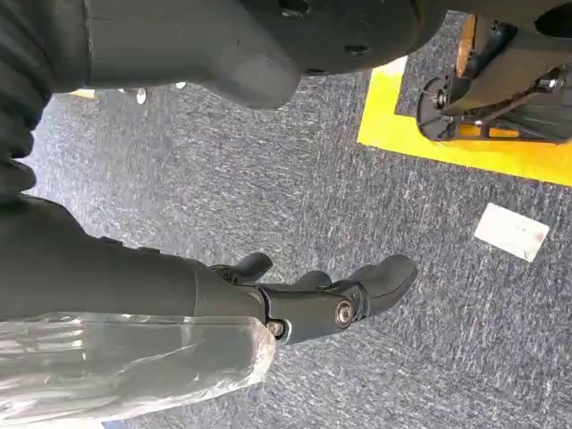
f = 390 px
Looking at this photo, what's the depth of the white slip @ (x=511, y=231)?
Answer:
515 mm.
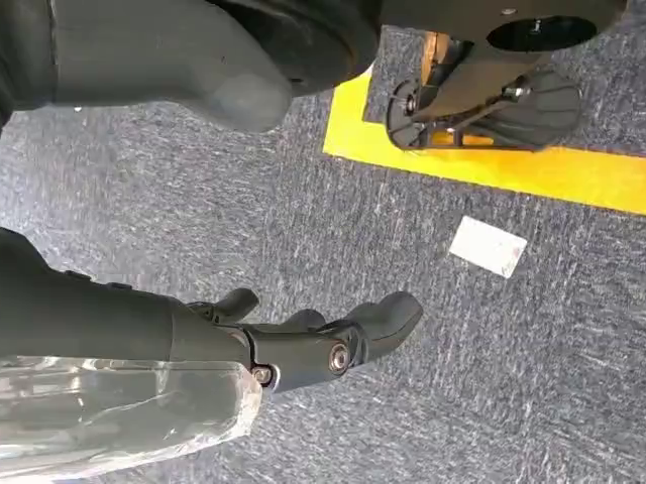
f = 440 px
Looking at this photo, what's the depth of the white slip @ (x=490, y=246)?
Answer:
576 mm.
